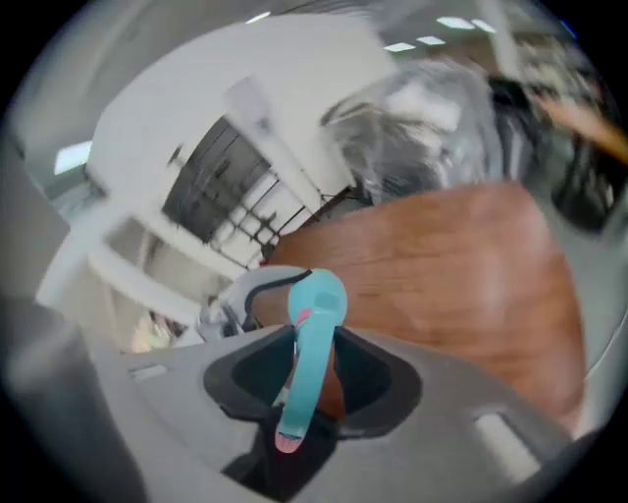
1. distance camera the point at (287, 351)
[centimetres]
9.4 cm
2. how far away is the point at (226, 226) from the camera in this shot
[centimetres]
156.2 cm
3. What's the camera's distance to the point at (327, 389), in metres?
0.254 m
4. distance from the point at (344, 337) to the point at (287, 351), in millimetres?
43 mm
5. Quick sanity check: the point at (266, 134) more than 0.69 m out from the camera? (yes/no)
Yes
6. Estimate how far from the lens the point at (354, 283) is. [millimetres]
362 mm
